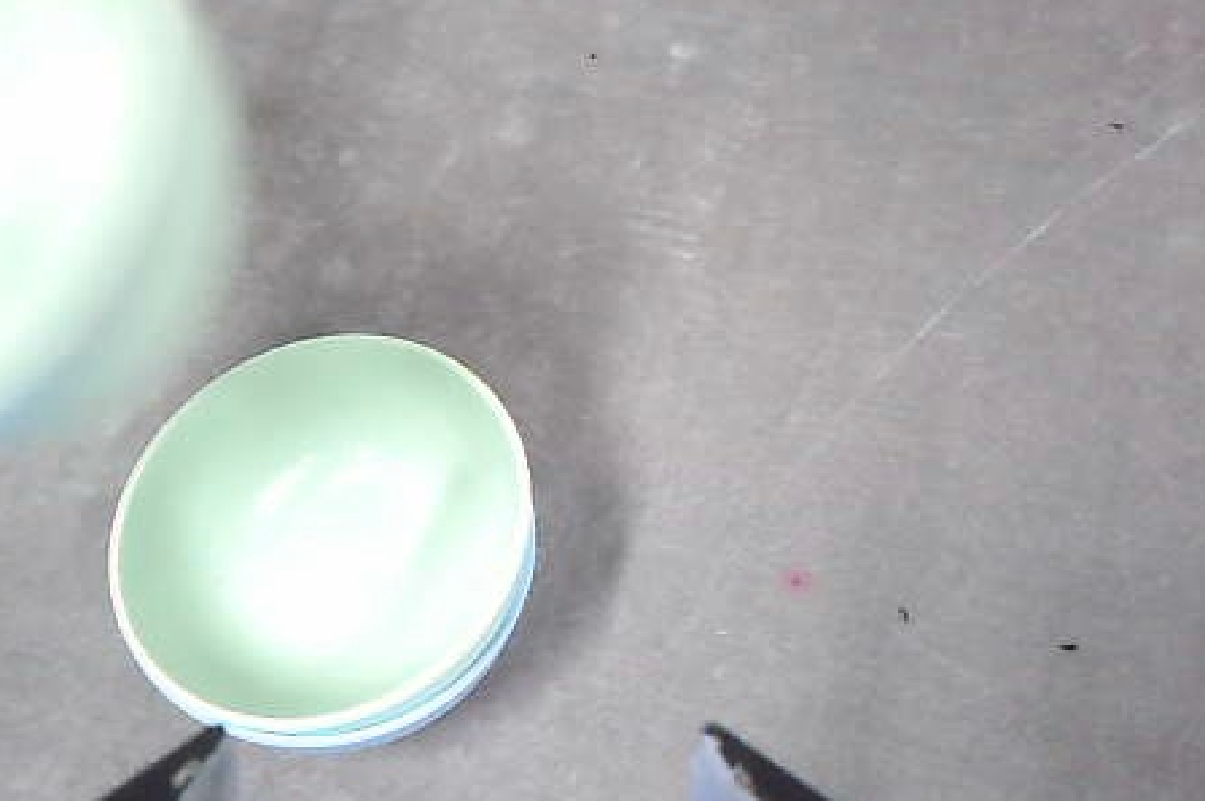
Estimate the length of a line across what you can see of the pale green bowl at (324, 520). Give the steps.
Actual span ≈ 13.0 cm
Opposite edges: (125, 633), (517, 437)
Apparent span = √((517 - 125)² + (633 - 437)²) = 438 px
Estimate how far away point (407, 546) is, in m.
0.430
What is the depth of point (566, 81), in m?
0.542
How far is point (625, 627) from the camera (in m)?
0.419
